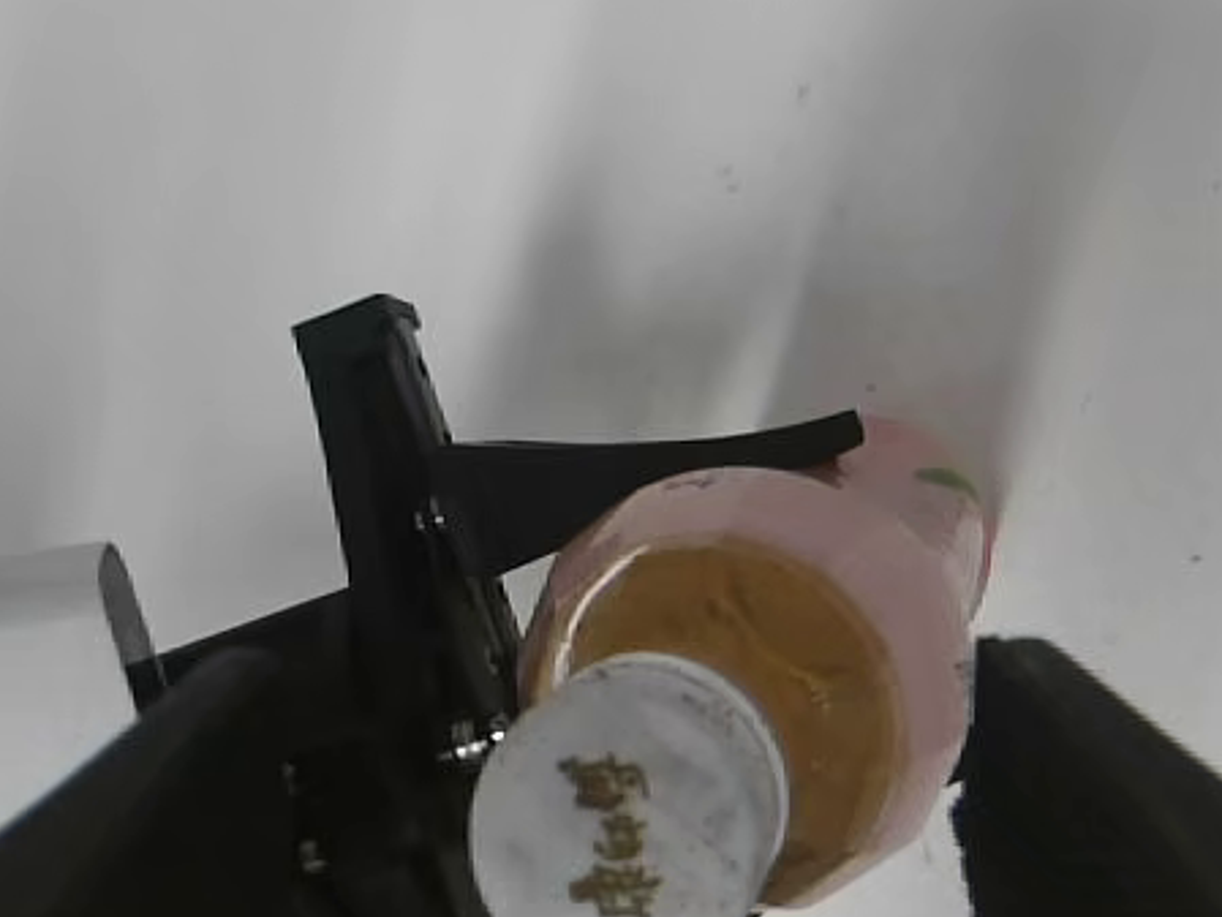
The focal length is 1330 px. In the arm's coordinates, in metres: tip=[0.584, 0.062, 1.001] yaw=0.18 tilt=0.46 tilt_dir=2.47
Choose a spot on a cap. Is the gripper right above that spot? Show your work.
Cap: pixel (624, 820)
Going straight down, the gripper lands at: (656, 717)
Error right in the picture: about -0.003 m
Error up in the picture: about -0.010 m
Picture right, in the arm's axes = (cos(yaw), sin(yaw)) = (cos(0.18), sin(0.18)) = (0.984, 0.179)
Picture up, in the arm's axes = (-sin(yaw), cos(yaw)) = (-0.179, 0.984)
Move = error right * picture right + error up * picture up = -0.003 * (0.984, 0.179) + (-0.010) * (-0.179, 0.984) = (-0.001, -0.010) m
Goal = tip + move = (0.584, 0.062) + (-0.001, -0.010) = (0.583, 0.052) m
Length of the move = sqrt((-0.001)^2 + (-0.010)^2) = 0.010 m
Lined up (within 0.02 m)? 0.010 < 0.02, so yes
